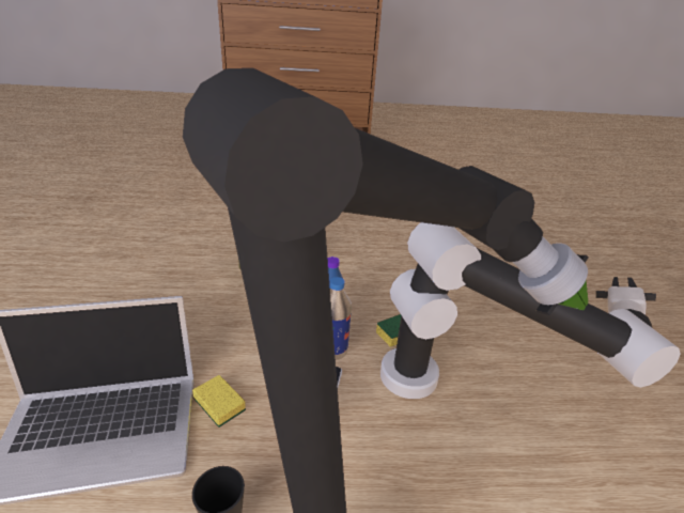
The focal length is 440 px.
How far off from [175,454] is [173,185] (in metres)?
1.230

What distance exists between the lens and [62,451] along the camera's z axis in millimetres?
740

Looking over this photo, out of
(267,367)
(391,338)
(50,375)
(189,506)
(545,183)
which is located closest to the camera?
(267,367)

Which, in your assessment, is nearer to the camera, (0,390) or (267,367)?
(267,367)

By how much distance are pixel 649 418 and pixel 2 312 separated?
1.222 meters

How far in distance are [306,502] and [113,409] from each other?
56.5cm

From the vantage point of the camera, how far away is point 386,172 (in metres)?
0.292

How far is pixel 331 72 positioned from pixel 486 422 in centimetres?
157.0

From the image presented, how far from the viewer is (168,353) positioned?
853 mm

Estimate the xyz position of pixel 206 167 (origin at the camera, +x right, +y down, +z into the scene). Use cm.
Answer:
(-6.8, -4.5, 22.2)

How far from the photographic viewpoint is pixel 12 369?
2.617ft

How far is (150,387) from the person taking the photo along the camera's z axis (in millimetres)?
866

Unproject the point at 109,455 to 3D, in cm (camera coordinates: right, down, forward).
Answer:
(-38.9, 33.3, 73.8)

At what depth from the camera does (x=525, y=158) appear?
2.289 m

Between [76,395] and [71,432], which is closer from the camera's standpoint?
[71,432]

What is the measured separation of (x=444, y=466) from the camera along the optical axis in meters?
0.769

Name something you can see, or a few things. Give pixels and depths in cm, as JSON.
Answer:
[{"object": "laptop", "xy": [95, 397], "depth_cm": 83.8}, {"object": "sponge", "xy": [219, 400], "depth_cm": 83.1}]

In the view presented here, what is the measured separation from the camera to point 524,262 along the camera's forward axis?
1.727 ft
